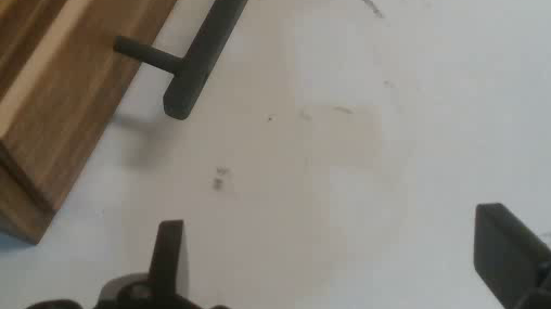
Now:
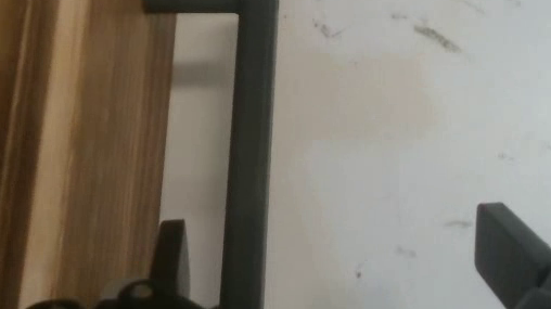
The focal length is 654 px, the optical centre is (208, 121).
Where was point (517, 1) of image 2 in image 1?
[429, 3]
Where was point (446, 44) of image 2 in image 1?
[376, 12]
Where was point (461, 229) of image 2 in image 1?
[344, 114]
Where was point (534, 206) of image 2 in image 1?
[394, 115]
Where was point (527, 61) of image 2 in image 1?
[422, 36]
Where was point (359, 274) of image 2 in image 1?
[269, 120]
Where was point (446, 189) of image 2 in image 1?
[344, 89]
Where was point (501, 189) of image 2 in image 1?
[378, 100]
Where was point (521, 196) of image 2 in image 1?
[388, 107]
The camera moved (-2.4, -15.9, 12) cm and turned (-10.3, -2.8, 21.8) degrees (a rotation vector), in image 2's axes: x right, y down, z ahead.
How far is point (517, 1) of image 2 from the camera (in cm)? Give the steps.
Match in image 1: (429, 3)
Lens distortion: small
With the camera's turn undone = (429, 3) rotated by (10.3, 2.8, -21.8) degrees = (392, -212)
Parallax in y = -212 - 1 = -213 px
Pixels from centre = -212 - 121 = -333 px
Depth = (focal length × move down - pixels from centre × move ahead) / parallax = (654 × (-15.9) - (-333) × 12) / (-213) = (-10398.6 - (-3996)) / (-213) = -6402.6 / (-213) = 30.1 cm
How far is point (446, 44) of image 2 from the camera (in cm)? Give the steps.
Match in image 1: (376, 12)
Lens distortion: small
With the camera's turn undone = (376, 12) rotated by (10.3, 2.8, -21.8) degrees = (341, -180)
Parallax in y = -180 - 44 = -224 px
Pixels from centre = -180 - 121 = -301 px
Depth = (focal length × move down - pixels from centre × move ahead) / parallax = (654 × (-15.9) - (-301) × 12) / (-224) = (-10398.6 - (-3612)) / (-224) = -6786.6 / (-224) = 30.3 cm
